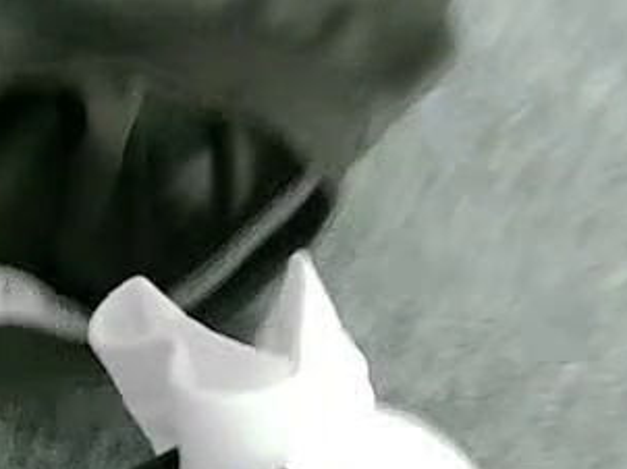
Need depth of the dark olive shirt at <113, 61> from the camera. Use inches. It's about 7.9in away.
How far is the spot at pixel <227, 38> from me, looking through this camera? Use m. 0.209m from the camera.
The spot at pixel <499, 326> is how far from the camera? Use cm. It's about 24.7cm away.
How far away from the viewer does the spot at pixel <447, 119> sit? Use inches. Depth: 10.2in.
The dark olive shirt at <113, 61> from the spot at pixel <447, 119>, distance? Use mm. That's roughly 98mm.
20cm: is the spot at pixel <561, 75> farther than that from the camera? Yes
